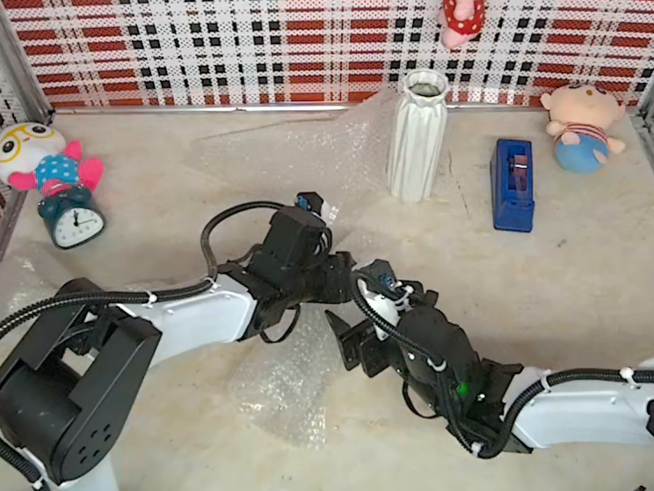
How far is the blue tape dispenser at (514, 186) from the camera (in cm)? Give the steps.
Endpoints: (514, 141), (514, 230)
True span ≈ 15.2 cm
Apparent span = 230 − 141 = 89 px
Focal length ≈ 640 px
Depth = focal length × true span ÷ apparent span = 640 × 15.2 ÷ 89 = 109.3 cm
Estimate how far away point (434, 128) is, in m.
0.97
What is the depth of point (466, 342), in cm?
65.9
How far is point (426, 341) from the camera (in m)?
0.65
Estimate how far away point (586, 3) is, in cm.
110.9
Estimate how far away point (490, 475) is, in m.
0.83
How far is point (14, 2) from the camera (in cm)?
108.5
